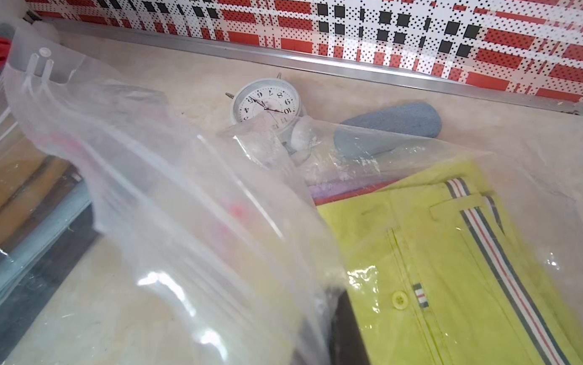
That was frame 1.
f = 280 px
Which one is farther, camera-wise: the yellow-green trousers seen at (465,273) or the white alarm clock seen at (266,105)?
white alarm clock
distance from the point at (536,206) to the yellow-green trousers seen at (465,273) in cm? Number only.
19.9
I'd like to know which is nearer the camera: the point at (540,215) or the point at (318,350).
point at (318,350)
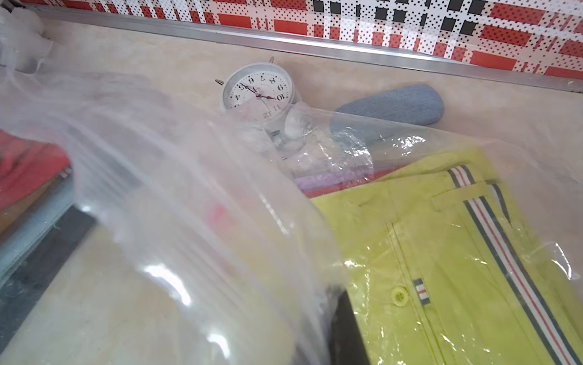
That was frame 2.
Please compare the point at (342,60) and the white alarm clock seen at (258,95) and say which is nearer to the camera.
white alarm clock seen at (258,95)
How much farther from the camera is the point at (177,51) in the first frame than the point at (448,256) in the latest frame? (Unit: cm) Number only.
32.6
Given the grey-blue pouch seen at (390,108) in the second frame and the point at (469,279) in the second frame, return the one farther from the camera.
grey-blue pouch seen at (390,108) in the second frame
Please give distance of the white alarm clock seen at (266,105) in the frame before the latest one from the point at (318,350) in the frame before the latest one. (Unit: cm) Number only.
38.4
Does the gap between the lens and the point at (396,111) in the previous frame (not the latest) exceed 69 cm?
no
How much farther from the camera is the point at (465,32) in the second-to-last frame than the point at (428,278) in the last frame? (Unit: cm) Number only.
14.8
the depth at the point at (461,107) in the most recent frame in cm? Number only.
41.0
